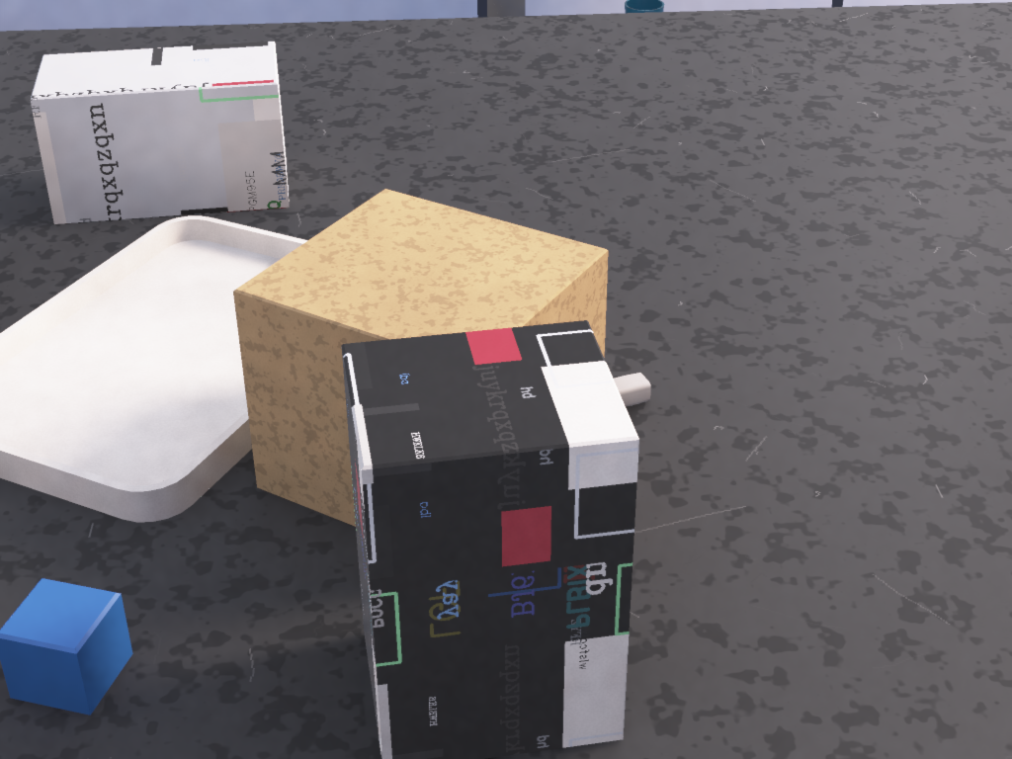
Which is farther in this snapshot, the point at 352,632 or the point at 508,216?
the point at 508,216

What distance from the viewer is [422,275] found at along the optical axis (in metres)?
0.547

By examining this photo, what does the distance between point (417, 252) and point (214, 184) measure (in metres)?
0.254

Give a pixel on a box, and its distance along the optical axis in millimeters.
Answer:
(492, 539), 422 millimeters

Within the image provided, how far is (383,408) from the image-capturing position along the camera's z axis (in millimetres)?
424

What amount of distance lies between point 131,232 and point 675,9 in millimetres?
2546

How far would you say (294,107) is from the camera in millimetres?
907

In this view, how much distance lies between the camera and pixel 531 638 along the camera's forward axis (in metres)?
0.446

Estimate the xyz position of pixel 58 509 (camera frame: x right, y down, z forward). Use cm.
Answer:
(-17.4, 5.1, 57.9)

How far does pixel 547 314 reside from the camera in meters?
0.533

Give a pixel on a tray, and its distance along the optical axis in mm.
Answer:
(135, 374), 654 mm

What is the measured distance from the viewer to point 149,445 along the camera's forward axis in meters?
0.609

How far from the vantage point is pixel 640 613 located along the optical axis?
0.528m

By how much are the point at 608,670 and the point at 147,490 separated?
204mm

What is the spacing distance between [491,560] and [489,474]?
0.031 metres

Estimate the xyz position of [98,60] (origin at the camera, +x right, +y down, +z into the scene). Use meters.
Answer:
(-0.214, -0.167, 0.781)

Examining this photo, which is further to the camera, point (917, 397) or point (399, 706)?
point (917, 397)

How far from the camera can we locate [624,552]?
43.4cm

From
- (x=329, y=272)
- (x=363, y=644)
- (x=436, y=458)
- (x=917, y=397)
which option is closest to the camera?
(x=436, y=458)
